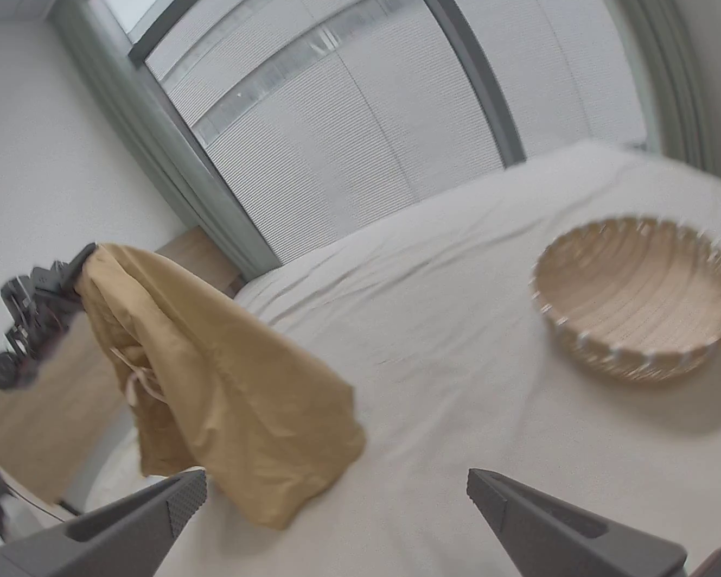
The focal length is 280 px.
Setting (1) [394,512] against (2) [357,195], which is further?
(2) [357,195]

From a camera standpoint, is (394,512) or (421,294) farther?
(421,294)

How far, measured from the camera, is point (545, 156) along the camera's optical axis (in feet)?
3.433

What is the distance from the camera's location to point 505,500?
6.3cm

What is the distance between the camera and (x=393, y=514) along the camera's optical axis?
0.818ft

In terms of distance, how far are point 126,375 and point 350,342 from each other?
42.0cm

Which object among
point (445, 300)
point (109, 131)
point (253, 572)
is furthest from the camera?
point (109, 131)

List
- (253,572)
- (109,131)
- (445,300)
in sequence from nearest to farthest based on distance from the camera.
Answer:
(253,572), (445,300), (109,131)

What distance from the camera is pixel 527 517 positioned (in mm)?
52

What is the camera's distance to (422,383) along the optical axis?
399 mm

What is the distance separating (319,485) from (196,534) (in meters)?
0.274

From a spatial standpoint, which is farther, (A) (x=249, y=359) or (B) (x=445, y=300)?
(B) (x=445, y=300)

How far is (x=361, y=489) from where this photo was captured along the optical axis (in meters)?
0.294

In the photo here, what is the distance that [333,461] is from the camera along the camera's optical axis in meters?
0.320

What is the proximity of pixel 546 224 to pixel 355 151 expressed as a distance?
1046 millimetres

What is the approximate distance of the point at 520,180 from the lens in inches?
36.60

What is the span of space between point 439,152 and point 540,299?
1223mm

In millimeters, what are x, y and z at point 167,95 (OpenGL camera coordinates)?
(-1084, 1185, -1290)

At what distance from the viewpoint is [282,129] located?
4.461 feet

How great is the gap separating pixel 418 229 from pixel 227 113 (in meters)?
1.245

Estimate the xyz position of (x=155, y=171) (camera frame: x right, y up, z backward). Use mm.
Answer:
(-1147, 717, -1339)

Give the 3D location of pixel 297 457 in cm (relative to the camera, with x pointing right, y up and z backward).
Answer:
(-7.7, -21.0, -30.8)

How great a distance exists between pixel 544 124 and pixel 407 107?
24.61 inches
